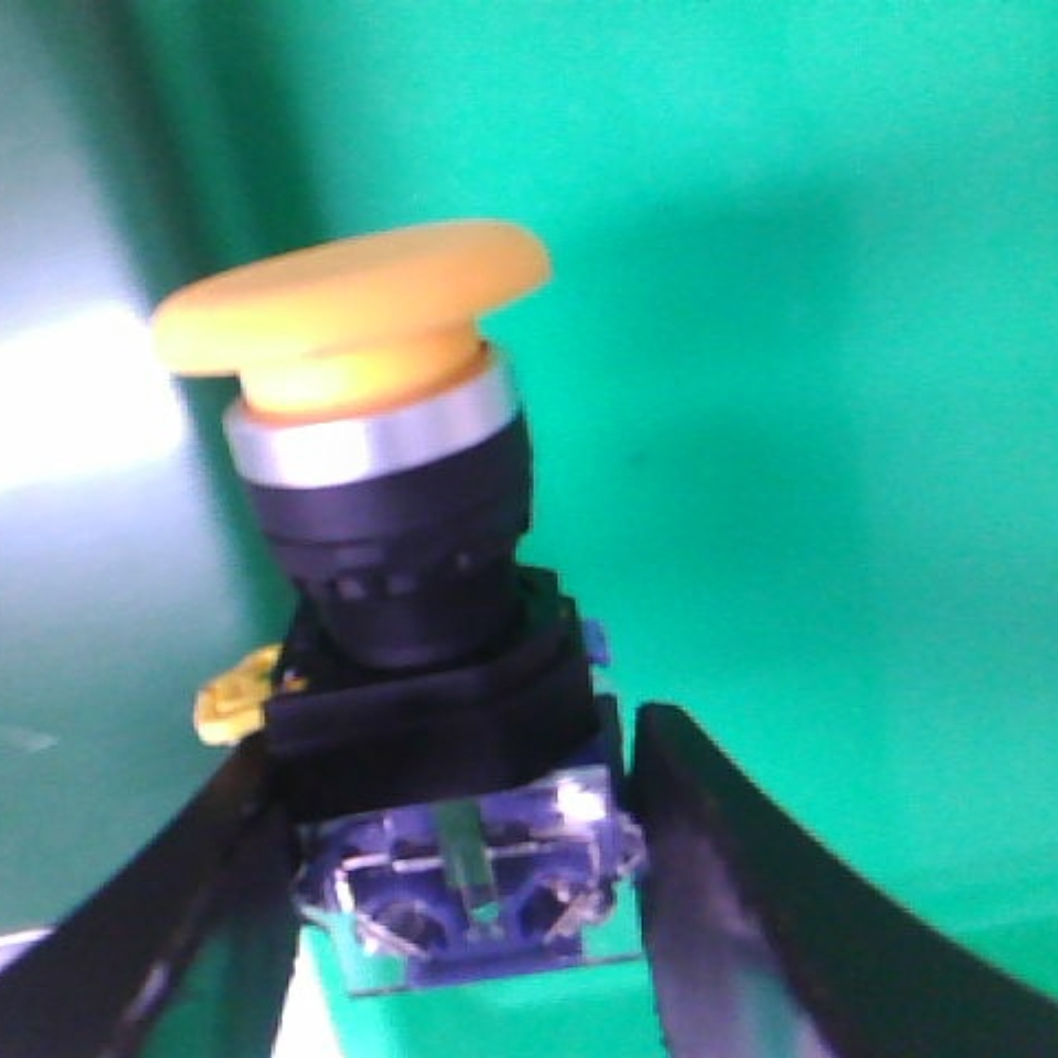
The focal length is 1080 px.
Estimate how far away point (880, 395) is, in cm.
22.1
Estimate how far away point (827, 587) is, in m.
0.23
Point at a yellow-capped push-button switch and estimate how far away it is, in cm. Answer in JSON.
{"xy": [342, 329], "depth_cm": 9.0}
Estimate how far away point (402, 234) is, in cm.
10.3
